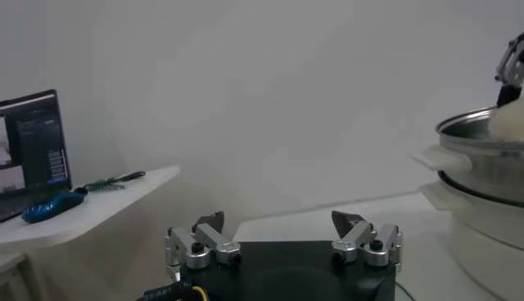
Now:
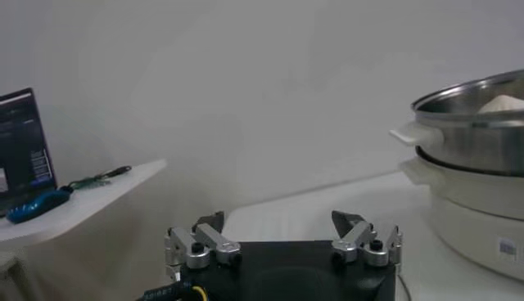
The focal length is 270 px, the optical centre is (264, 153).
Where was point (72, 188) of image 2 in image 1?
[87, 190]
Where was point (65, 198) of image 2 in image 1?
[80, 200]
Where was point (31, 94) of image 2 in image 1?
[54, 95]
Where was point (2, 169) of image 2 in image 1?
[20, 166]
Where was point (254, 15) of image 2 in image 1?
[275, 28]
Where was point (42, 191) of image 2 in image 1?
[57, 192]
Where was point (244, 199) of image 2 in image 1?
[254, 212]
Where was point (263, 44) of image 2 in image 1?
[283, 57]
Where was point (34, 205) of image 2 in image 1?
[50, 206]
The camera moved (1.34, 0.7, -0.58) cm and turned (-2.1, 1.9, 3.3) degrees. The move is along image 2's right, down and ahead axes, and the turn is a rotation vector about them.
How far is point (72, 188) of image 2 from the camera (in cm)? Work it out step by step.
In image 1: (87, 190)
Lens distortion: small
Corrected for the turn = (87, 190) rotated by (2.1, -1.9, -3.3) degrees = (77, 191)
Shift in x = 77 - 72 = 5 px, too small to triangulate
Estimated depth: about 57.2 cm
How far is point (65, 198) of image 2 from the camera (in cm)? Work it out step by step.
In image 1: (80, 200)
Lens distortion: small
Corrected for the turn = (80, 200) rotated by (2.1, -1.9, -3.3) degrees = (71, 202)
Shift in x = 71 - 65 = 6 px, too small to triangulate
Estimated depth: about 49.6 cm
